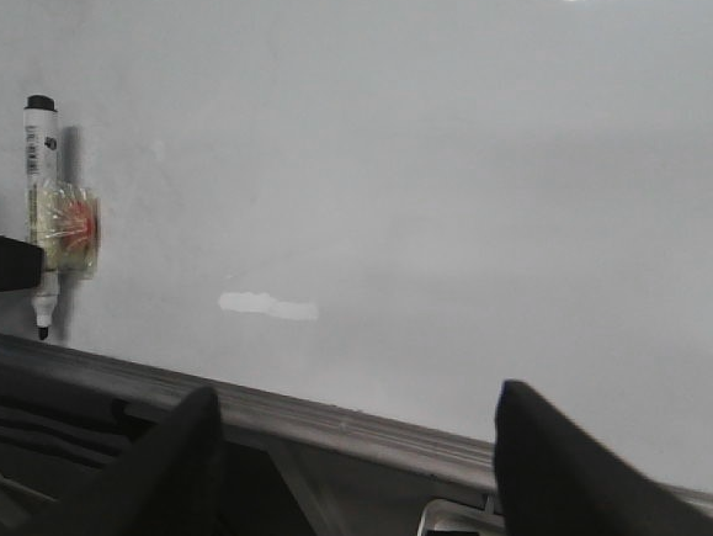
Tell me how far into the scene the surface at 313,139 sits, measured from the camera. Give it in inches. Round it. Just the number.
11
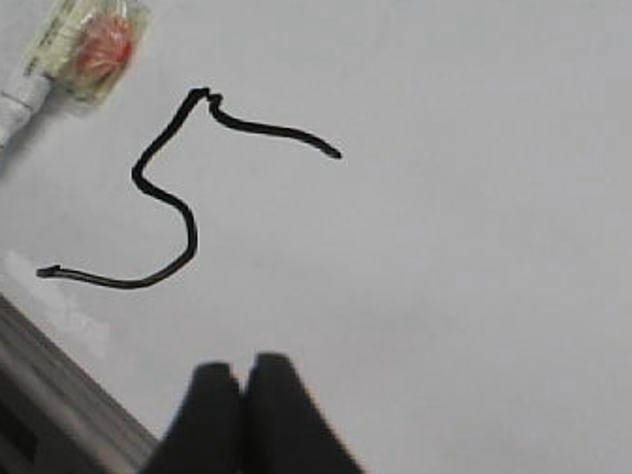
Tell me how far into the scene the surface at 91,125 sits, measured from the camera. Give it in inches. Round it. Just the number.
14
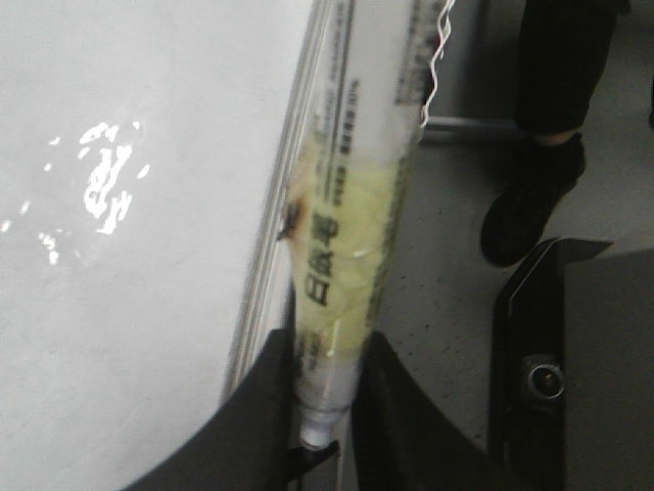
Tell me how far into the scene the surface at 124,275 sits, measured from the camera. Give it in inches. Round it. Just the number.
7
